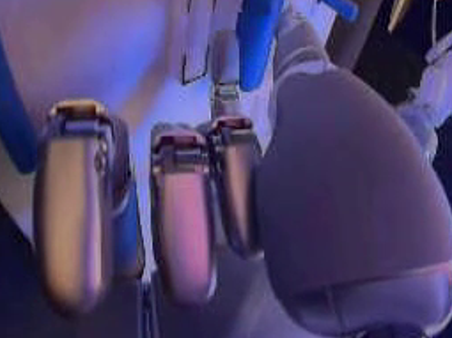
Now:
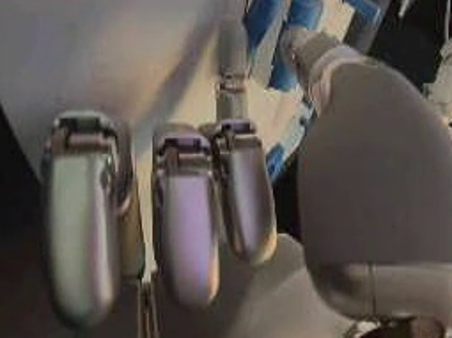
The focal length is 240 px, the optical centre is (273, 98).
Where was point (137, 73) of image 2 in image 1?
[82, 48]
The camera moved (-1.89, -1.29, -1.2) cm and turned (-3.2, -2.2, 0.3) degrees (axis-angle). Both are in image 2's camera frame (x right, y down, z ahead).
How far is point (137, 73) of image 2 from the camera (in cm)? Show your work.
Match in image 1: (82, 48)
Lens distortion: too large to triangulate
Estimated depth ≈ 9.9 cm
